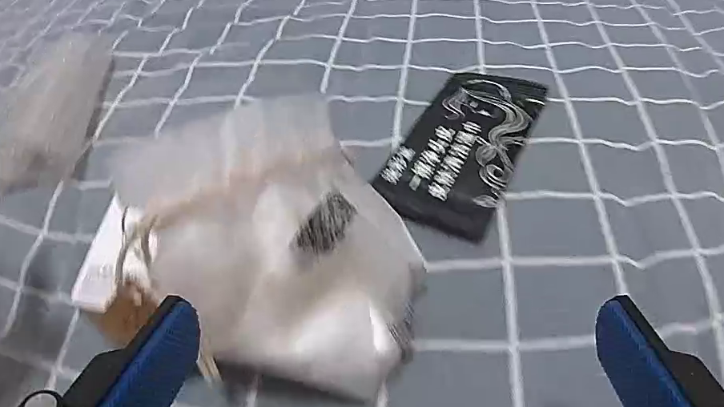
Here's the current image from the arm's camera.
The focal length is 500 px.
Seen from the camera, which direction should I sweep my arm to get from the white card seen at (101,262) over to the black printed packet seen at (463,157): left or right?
Right.
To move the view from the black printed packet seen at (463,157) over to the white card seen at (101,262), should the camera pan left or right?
Left.
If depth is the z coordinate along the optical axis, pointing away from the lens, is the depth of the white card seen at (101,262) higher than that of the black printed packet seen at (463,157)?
No.
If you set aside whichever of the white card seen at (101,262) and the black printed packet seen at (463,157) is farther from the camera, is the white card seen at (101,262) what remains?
Yes.
